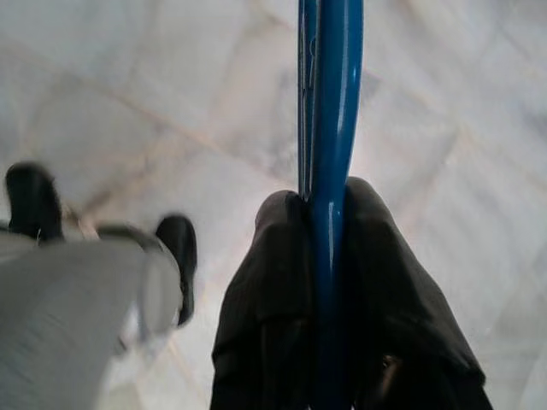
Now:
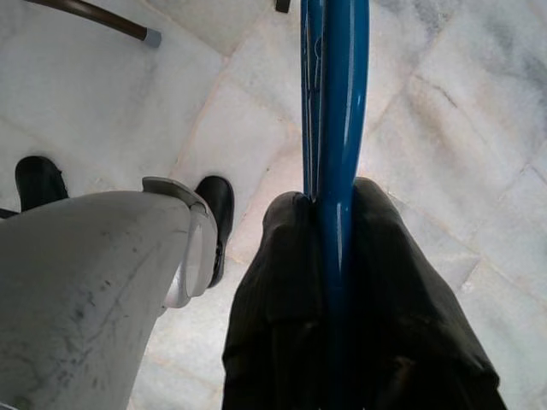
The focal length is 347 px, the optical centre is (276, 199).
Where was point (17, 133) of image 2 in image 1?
out of view
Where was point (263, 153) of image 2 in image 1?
[234, 36]
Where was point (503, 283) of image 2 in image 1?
[486, 154]
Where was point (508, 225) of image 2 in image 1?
[486, 94]
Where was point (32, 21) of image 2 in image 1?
out of view
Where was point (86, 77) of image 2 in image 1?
out of view
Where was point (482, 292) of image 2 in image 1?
[466, 165]
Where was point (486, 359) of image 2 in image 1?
on the gripper
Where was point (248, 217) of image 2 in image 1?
[225, 101]
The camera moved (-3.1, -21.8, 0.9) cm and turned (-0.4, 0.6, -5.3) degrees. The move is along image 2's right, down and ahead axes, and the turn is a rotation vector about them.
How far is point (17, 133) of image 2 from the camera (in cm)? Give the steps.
Match in image 1: out of view, so can't triangulate
Depth: about 57.1 cm
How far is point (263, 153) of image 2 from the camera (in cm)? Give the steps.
Match in image 1: (234, 36)
Lens distortion: small
Corrected for the turn = (234, 36) rotated by (0.4, -0.6, 5.3) degrees = (246, 29)
Parallax in y = 29 - 153 = -124 px
Pixels from centre = 29 - 199 = -170 px
Depth = (focal length * move down - pixels from centre * move ahead) / parallax = (347 * (-21.8) - (-170) * 0.9) / (-124) = (-7564.6 - (-153)) / (-124) = -7411.6 / (-124) = 59.8 cm
